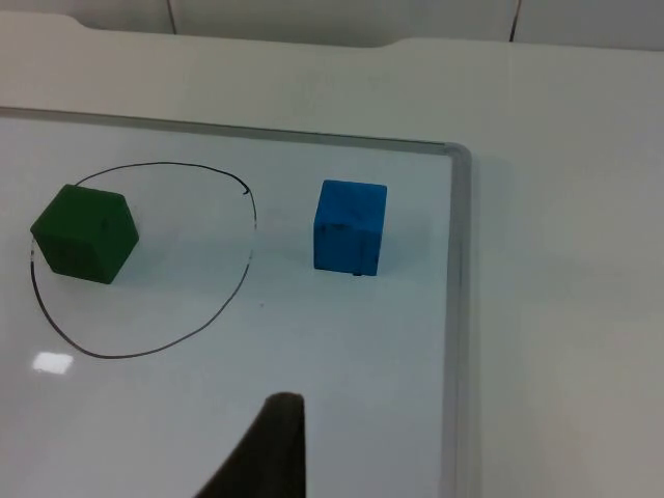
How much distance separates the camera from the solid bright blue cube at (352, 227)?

45.2cm

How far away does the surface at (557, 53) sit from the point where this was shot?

70.3cm

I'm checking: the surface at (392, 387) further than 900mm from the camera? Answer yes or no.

no

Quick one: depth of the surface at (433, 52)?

70.7cm

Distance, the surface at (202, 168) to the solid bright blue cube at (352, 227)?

18.9cm

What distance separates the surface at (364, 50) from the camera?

71.1cm

